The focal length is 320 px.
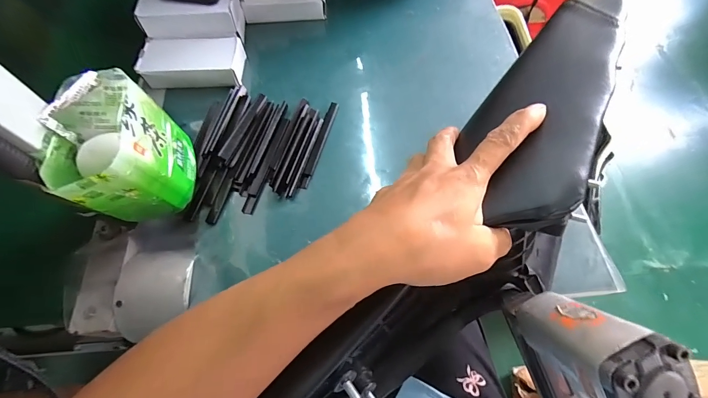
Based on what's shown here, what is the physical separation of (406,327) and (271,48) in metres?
0.45

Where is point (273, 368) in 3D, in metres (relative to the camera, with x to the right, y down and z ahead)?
(-0.046, 0.098, 0.188)

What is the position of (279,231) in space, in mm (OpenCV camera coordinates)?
(-81, 35, 357)

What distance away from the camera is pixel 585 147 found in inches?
7.56

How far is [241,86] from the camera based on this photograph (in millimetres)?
439

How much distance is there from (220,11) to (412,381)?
1.808 feet

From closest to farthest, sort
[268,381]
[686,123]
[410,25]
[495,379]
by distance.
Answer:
[268,381]
[495,379]
[410,25]
[686,123]

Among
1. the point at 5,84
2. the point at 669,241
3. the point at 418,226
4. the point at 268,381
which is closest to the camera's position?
the point at 418,226

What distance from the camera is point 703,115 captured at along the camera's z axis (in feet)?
4.68

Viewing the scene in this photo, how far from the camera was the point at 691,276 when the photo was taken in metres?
1.11

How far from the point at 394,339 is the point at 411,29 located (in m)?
0.45

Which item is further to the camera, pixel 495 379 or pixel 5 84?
pixel 495 379

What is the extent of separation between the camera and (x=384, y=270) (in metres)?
0.15

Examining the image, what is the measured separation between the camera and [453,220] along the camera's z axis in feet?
0.54

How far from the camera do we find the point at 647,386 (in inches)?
6.28

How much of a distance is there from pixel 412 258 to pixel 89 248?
35.4 centimetres

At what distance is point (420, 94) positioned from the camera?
1.453 feet

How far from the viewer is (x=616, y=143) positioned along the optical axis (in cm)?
130.8

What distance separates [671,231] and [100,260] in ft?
5.32

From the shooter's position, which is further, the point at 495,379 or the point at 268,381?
the point at 495,379

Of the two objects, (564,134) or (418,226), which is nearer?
(418,226)

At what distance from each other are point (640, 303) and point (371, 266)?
128.0cm

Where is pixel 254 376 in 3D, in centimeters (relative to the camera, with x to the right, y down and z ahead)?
(-5.6, 10.0, 18.2)
